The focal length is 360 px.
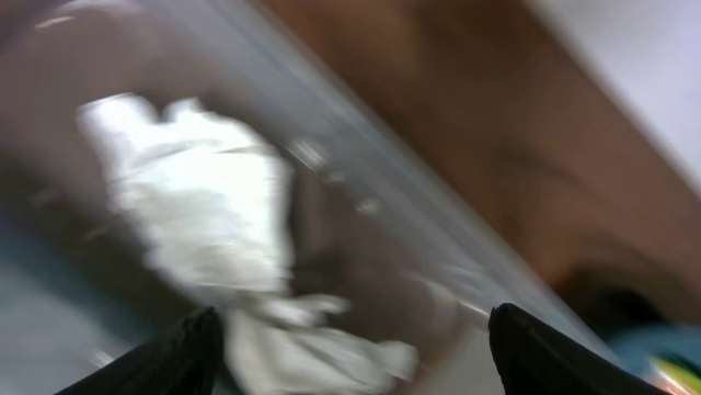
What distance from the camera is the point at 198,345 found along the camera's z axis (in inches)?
3.24

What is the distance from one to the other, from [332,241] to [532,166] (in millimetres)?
151

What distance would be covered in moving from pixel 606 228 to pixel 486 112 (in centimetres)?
12.8

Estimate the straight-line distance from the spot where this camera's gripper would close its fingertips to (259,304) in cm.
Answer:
11.8

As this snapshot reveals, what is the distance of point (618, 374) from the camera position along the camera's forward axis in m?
0.061

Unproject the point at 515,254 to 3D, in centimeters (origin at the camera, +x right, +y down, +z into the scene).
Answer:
(11.3, 3.9, 24.6)

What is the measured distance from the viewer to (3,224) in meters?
0.181

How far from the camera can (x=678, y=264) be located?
10.87 inches

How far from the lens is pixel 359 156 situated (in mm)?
223

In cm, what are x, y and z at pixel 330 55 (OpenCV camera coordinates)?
(-1.4, -8.8, 21.9)

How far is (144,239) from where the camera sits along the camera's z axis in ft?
0.639

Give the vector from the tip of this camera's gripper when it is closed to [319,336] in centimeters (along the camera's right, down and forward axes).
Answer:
(-1.9, 4.7, 11.2)

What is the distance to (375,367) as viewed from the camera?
0.215m

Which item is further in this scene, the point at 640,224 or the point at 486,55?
the point at 640,224

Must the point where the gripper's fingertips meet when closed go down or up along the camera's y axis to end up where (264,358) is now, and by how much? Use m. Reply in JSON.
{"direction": "down", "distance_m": 0.054}

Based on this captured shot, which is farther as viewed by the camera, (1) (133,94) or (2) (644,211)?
(2) (644,211)

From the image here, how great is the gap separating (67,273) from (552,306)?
0.304 m

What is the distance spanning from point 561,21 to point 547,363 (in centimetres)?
25.4

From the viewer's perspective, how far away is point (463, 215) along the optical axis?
0.239 metres

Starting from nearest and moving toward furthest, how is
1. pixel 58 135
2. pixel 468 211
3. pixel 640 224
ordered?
pixel 58 135
pixel 468 211
pixel 640 224

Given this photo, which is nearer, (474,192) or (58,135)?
(58,135)

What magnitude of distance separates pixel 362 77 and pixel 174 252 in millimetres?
149

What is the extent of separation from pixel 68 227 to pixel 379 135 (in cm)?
18.1

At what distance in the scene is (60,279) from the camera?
0.614 feet

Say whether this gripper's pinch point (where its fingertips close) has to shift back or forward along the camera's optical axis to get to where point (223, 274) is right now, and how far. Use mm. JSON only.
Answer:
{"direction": "forward", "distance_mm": 96}

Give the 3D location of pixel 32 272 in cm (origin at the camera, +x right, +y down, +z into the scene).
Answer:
(-16.8, 3.9, 18.4)

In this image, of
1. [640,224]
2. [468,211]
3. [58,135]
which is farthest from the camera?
[640,224]
